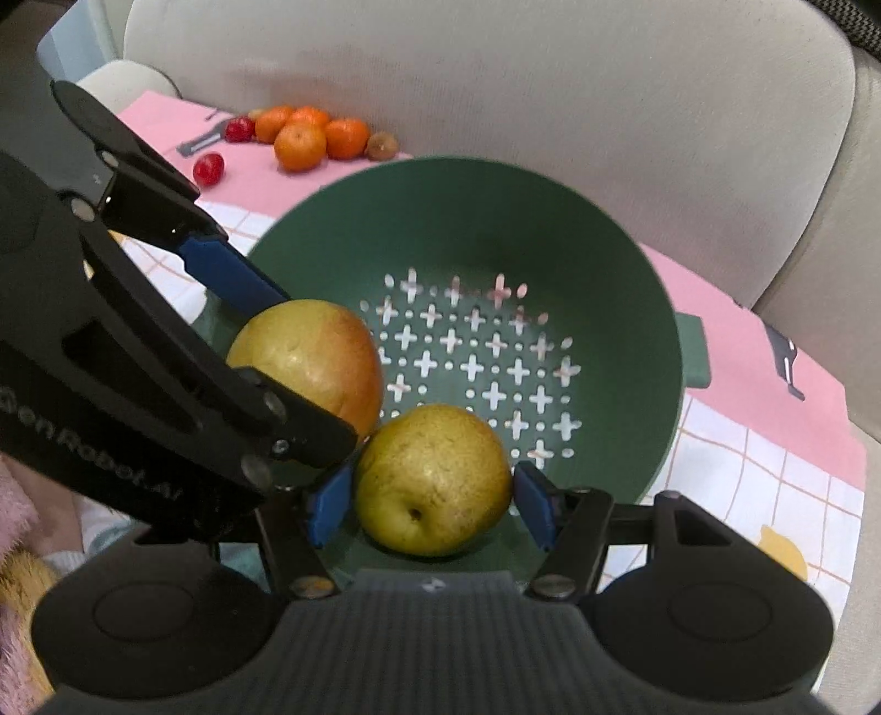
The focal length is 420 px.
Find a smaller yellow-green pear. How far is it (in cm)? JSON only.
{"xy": [433, 479], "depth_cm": 12.5}
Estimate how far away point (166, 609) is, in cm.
4.7
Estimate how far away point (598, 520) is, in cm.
8.2
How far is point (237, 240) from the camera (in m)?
0.28
